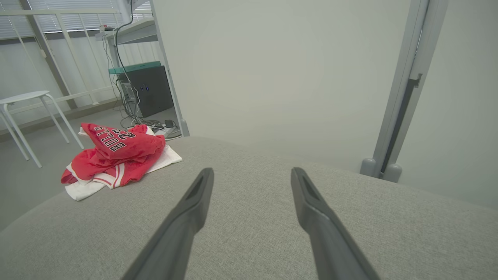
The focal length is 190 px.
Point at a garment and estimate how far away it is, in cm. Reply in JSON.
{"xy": [111, 164], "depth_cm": 40.4}
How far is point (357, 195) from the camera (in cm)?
30.5
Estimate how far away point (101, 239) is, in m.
0.269
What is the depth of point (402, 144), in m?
0.556
